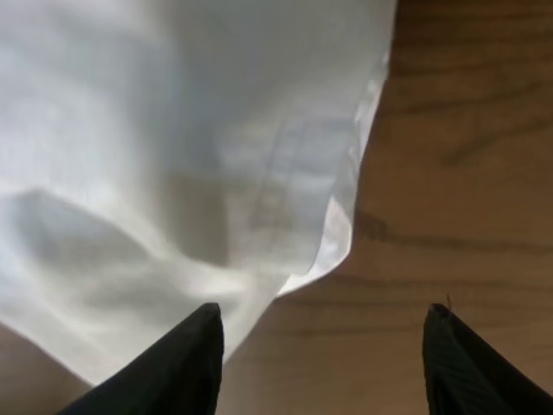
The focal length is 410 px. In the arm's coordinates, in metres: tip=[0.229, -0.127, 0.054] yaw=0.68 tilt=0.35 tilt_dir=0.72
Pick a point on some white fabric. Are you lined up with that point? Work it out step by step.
White fabric: at (151, 86)
Spot straight below the gripper: (261, 209)
Offset right in the image ~ -0.030 m
Offset up in the image ~ 0.050 m
Image right, in the arm's axes = (cos(yaw), sin(yaw)) = (cos(0.68), sin(0.68)) = (0.778, 0.629)
Image up, in the arm's axes = (-sin(yaw), cos(yaw)) = (-0.629, 0.778)
Move = offset right * image right + offset up * image up = -0.030 * (0.778, 0.629) + 0.050 * (-0.629, 0.778) = (-0.055, 0.020) m
Goal = tip + move = (0.229, -0.127) + (-0.055, 0.020) = (0.174, -0.107) m
Length of the move = sqrt((-0.055)**2 + 0.020**2) = 0.059 m
Lined up (within 0.02 m)? 0.059 >= 0.02, so no
